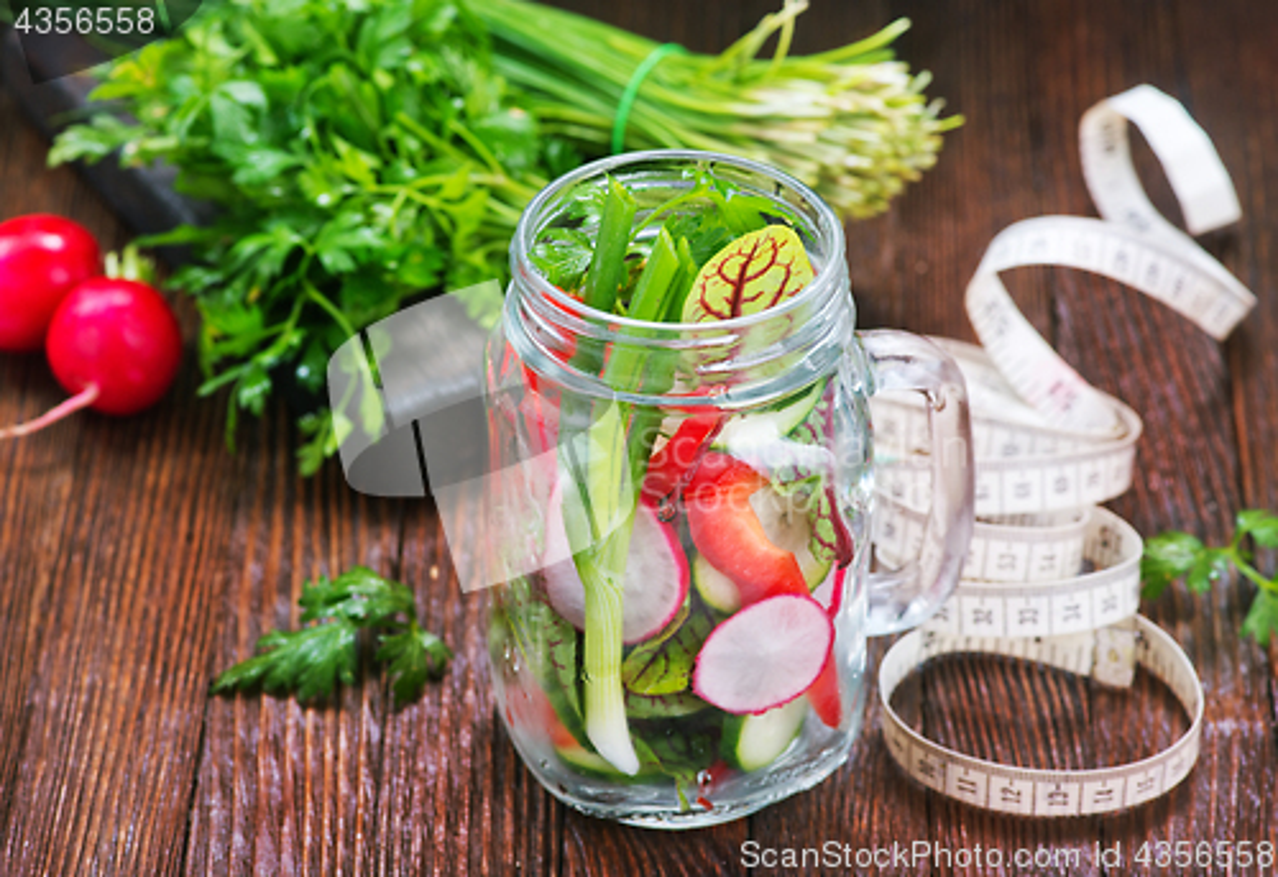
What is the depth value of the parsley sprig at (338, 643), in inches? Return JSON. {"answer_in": 18.0}
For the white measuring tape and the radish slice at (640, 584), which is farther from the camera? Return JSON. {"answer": "white measuring tape"}
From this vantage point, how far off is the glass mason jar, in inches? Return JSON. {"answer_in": 14.9}
